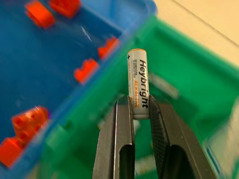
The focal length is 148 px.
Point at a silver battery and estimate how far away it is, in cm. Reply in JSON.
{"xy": [137, 84], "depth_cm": 9.9}
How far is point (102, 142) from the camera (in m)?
0.06
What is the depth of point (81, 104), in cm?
11.0
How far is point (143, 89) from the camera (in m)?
0.10
